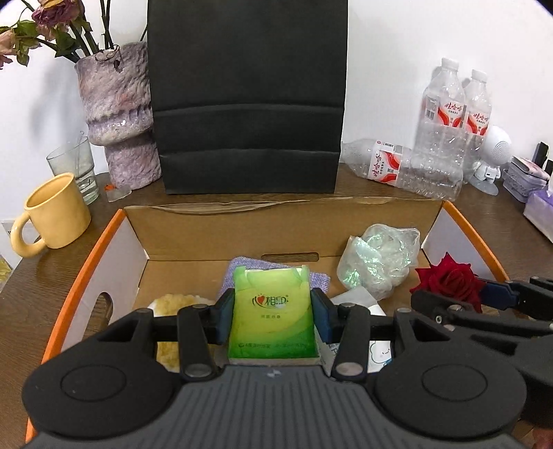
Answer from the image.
the spot at column 283, row 98 range from camera (cm)	29.1
shallower of the spot at column 358, row 325 and the spot at column 293, row 208	spot at column 358, row 325
the spot at column 213, row 30 distance from the spot at column 283, row 98 (cm)	12.8
